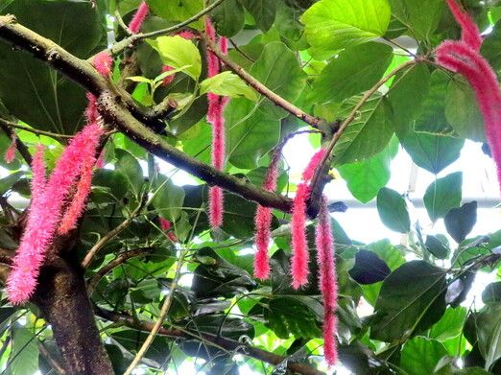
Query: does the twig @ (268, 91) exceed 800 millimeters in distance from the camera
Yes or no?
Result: yes
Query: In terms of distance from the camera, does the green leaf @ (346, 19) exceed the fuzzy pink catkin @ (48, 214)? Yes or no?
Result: yes
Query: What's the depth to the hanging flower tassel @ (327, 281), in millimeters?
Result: around 1543 millimeters
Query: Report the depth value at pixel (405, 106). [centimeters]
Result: around 187.6 centimeters
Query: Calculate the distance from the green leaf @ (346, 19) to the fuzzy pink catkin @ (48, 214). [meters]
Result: around 0.628 meters
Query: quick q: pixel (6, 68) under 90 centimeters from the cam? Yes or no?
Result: no
